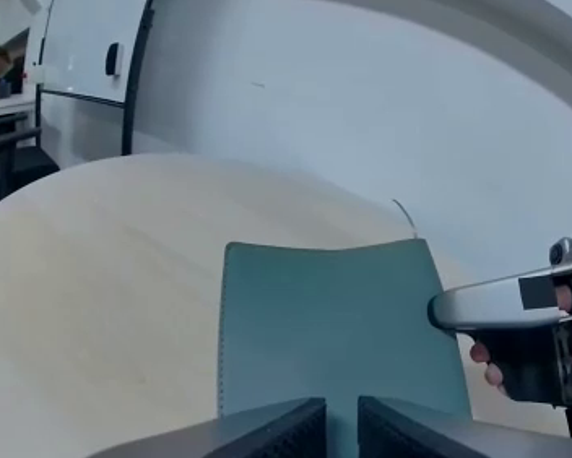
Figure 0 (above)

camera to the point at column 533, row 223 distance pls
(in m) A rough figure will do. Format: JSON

{"value_m": 0.56}

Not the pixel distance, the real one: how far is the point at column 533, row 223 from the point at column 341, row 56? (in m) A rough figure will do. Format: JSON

{"value_m": 0.86}

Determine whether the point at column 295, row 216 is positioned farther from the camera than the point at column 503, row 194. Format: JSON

{"value": false}

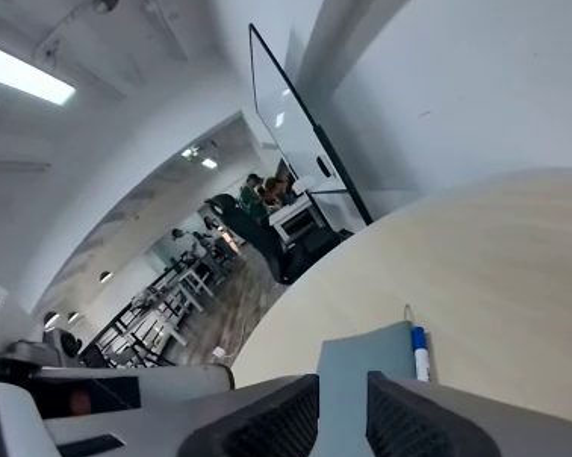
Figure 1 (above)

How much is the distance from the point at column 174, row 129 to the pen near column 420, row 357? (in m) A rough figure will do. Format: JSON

{"value_m": 3.60}

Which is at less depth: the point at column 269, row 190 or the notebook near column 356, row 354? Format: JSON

{"value": "notebook near column 356, row 354"}

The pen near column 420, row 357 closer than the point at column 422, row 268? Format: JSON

{"value": true}

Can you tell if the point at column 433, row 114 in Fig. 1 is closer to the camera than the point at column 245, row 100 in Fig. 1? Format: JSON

{"value": true}

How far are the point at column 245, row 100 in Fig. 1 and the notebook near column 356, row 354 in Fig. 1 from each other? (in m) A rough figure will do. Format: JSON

{"value_m": 3.44}

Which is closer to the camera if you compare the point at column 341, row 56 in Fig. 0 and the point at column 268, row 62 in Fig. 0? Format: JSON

{"value": "point at column 341, row 56 in Fig. 0"}

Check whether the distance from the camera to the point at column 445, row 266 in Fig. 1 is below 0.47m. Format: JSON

{"value": true}

